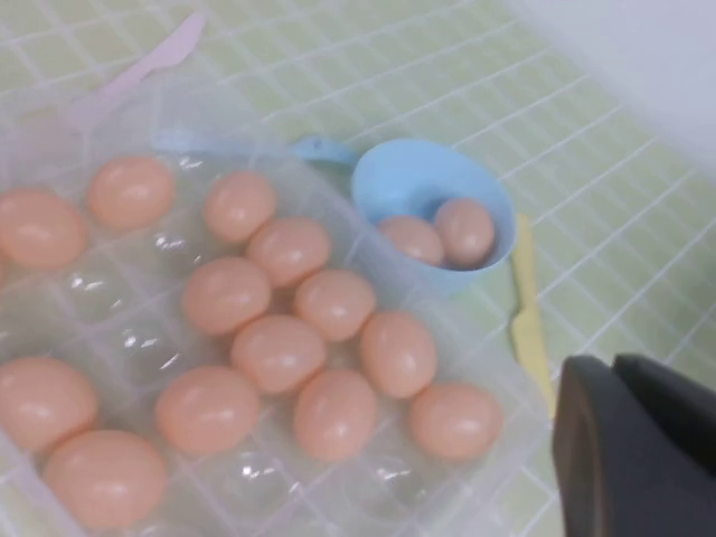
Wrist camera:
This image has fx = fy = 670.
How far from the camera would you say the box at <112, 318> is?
It's roughly 39cm from the lens.
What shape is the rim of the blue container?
Round
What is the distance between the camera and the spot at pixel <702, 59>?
Estimated at 63cm.
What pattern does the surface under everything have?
A checked grid pattern
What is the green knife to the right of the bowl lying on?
The knife is yellow; it's on the checked surface.
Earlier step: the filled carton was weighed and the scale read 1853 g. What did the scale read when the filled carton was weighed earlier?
The scale read 1853 g.
